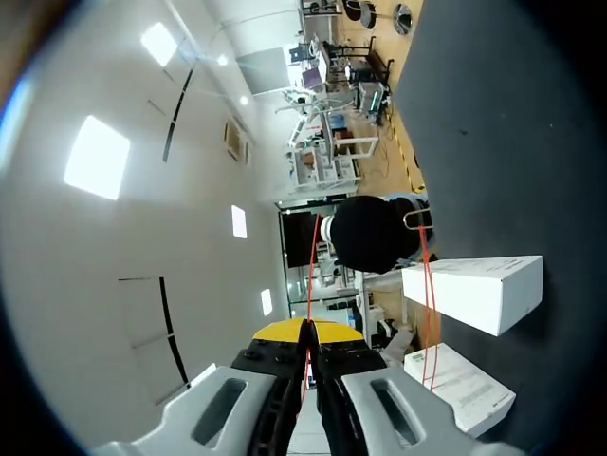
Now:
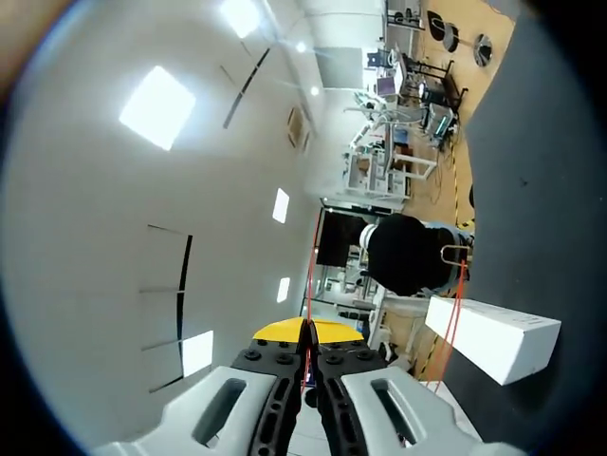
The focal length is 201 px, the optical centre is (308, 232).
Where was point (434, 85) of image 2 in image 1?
[360, 64]
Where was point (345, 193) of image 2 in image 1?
[297, 191]
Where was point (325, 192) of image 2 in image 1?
[278, 196]
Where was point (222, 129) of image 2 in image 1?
[162, 163]
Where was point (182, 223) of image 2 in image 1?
[149, 267]
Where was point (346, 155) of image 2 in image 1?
[289, 154]
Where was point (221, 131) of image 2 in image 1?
[162, 165]
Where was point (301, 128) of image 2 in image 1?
[238, 141]
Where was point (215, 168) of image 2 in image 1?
[166, 204]
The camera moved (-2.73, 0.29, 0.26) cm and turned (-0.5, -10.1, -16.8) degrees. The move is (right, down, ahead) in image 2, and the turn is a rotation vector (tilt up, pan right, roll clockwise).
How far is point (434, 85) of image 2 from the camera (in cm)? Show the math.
Match in image 1: (360, 64)
Lens distortion: too large to triangulate
Depth by eye ~ 157.4 cm
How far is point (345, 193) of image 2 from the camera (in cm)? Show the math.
Match in image 1: (297, 191)
Lens distortion: small
Without the rotation = (297, 191) rotated by (0.5, 10.1, 16.8) degrees = (345, 192)
Shift in y = 192 - 193 = -1 px, too small to triangulate
Depth by eye ~ 483.7 cm
